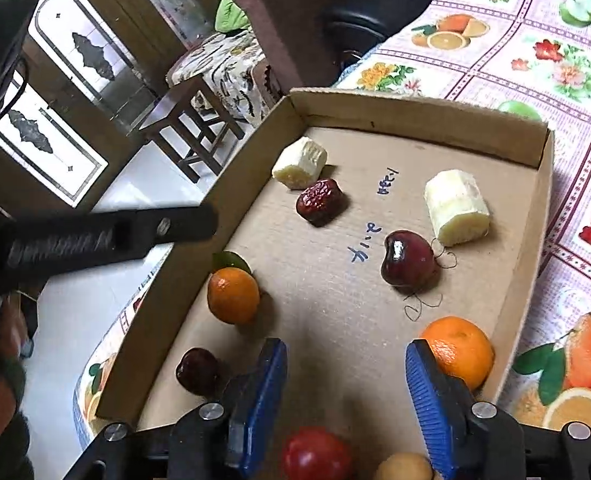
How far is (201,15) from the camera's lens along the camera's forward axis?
2.533 metres

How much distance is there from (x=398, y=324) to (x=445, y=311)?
0.026 metres

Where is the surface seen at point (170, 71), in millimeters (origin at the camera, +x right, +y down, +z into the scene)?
(-996, -1287, 2216)

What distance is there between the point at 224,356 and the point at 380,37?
1.152 metres

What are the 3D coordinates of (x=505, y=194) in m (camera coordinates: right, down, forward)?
(0.127, -0.030, 0.175)

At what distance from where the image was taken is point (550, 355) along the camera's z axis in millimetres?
123

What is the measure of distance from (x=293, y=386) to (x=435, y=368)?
10.3 centimetres

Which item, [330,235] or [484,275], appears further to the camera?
[330,235]

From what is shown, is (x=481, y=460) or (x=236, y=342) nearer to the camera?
(x=481, y=460)

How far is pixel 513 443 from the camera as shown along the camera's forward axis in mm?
53

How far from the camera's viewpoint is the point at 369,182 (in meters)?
0.223

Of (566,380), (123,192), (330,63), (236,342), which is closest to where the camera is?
(566,380)

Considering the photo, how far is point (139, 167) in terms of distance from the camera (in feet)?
8.310

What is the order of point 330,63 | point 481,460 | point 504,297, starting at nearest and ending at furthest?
point 481,460 → point 504,297 → point 330,63

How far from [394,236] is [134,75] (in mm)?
3046

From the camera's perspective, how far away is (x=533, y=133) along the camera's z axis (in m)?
0.155

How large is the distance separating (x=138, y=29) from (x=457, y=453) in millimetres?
3155

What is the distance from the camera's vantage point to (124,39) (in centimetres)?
217.3

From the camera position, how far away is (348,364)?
16.7cm

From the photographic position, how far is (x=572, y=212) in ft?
0.492

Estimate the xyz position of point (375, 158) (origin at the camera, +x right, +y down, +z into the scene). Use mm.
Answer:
(56, -59, 232)

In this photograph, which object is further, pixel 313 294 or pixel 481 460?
pixel 313 294

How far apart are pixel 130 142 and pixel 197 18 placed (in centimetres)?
128.9
